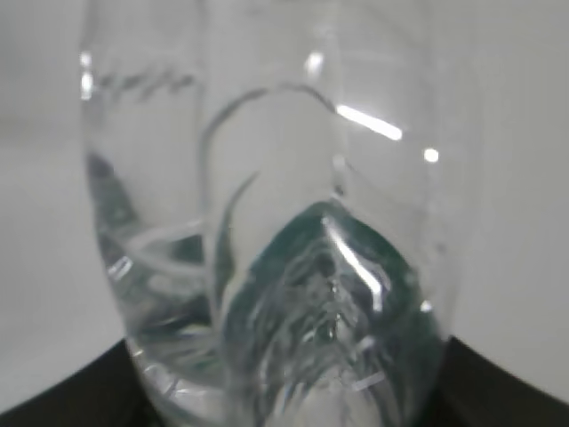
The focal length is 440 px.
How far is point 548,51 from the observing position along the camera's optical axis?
1.249 ft

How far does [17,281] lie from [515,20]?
41.5 cm

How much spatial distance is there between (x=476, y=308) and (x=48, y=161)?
1.110ft

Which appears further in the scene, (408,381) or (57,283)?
(57,283)

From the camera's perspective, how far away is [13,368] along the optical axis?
8.76 inches

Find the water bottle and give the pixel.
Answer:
[294,267]

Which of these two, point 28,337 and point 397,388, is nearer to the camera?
point 397,388

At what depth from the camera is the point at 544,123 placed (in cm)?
37.1

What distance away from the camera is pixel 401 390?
8.6 centimetres

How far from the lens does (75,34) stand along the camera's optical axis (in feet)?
0.815

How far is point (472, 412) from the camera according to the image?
0.060 meters

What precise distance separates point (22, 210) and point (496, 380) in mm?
227

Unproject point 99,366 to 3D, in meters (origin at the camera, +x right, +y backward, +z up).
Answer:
(-0.032, -0.075, -0.029)

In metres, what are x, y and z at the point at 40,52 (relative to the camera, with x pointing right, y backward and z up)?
(-0.127, -0.227, 0.075)

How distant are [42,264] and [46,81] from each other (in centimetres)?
9.7

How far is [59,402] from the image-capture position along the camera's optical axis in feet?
0.211

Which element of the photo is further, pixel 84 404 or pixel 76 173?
pixel 76 173

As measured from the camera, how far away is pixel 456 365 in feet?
0.245
